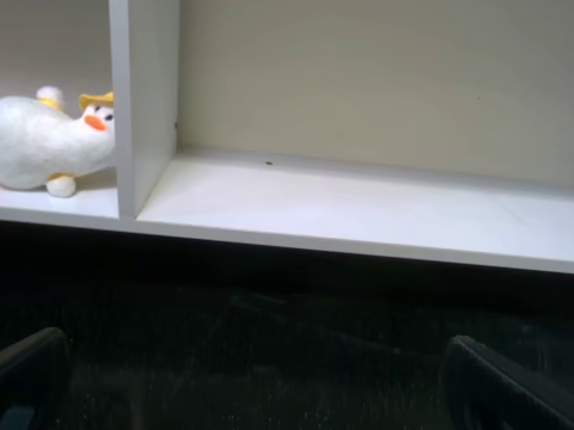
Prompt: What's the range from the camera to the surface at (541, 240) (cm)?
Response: 36 cm.

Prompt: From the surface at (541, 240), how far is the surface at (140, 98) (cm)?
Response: 36 cm.

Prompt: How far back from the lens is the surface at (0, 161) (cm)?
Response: 29 cm.

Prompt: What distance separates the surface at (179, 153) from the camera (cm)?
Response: 44 cm.

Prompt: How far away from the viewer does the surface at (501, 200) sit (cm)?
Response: 44 cm.

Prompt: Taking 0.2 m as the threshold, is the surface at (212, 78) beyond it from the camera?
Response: Yes.

